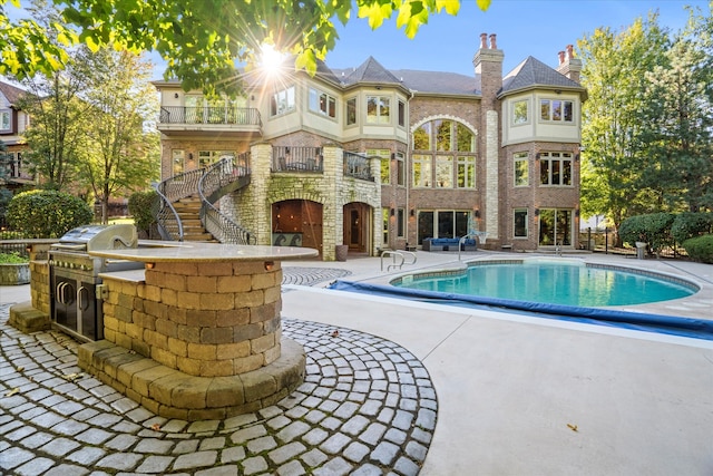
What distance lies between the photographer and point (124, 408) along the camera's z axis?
2.30 metres

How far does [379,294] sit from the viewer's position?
6.79 m

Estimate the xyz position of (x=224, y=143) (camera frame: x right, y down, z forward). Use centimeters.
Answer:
(-671, -481, 1733)

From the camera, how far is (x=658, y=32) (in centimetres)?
1814

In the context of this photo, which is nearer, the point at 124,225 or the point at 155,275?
the point at 155,275

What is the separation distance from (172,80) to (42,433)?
17830 mm

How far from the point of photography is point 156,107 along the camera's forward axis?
1842cm

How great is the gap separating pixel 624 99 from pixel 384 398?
23.1 meters

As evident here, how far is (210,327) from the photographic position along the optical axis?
92.3 inches

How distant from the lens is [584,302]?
7391 millimetres

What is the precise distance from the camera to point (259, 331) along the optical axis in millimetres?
2506

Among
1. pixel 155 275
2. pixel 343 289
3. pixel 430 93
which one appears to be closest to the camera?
pixel 155 275

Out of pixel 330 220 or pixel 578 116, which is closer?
pixel 330 220

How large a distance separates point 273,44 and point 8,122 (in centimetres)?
2966

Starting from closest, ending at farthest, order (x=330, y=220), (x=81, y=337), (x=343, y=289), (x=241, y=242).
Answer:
(x=81, y=337)
(x=343, y=289)
(x=241, y=242)
(x=330, y=220)

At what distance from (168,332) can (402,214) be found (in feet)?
54.6

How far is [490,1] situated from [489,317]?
3.65m

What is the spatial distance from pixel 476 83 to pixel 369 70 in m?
6.88

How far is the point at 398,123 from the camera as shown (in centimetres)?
1747

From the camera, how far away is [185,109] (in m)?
16.5

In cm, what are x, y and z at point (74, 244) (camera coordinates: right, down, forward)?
(-287, 7, 347)

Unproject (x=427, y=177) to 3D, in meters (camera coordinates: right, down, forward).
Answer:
(3.96, -3.37, 19.08)

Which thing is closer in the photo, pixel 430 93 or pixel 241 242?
pixel 241 242
